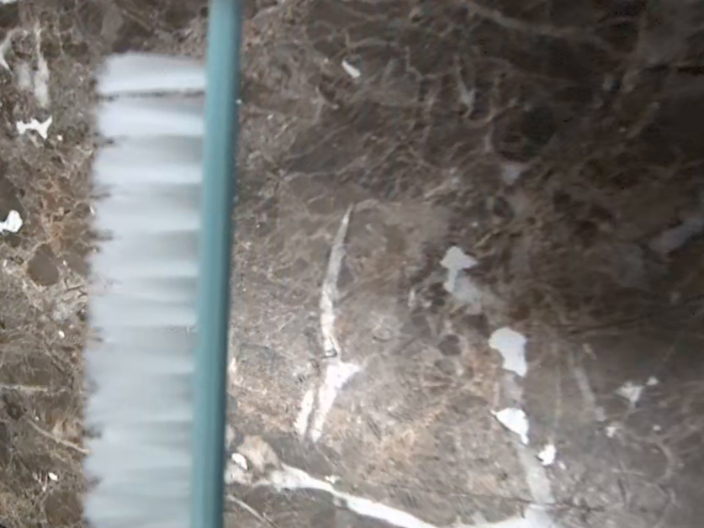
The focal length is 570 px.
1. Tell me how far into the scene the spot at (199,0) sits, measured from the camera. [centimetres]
17.3
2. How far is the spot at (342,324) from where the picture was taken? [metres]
0.178
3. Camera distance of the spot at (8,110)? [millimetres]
196
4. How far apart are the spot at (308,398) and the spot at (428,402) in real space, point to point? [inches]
1.4
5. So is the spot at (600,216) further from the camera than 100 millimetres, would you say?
yes
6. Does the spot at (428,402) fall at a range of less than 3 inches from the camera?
no
